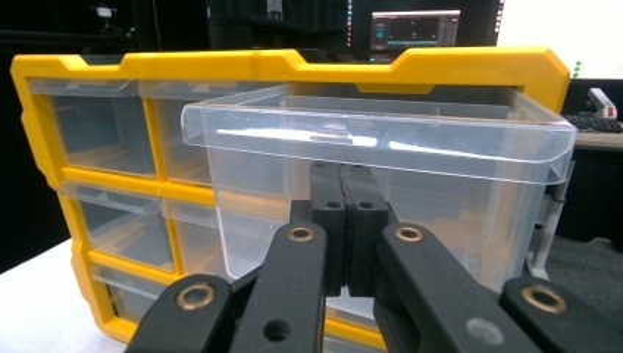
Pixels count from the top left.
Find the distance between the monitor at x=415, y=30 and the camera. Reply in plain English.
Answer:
Around 56.5 inches.
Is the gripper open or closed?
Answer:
The gripper is closed, with its fingertips together.
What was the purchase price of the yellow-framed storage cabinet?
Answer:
The price of the cabinet cannot be determined from the photo.
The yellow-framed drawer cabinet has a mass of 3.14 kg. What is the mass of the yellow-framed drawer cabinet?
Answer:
3.14 kg
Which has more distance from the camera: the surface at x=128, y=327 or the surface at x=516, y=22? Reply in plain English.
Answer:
the surface at x=516, y=22
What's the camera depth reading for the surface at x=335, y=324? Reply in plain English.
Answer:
I'd estimate 9.5 inches.
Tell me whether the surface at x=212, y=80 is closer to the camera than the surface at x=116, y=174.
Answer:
yes
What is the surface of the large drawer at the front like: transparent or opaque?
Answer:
Clear and transparent
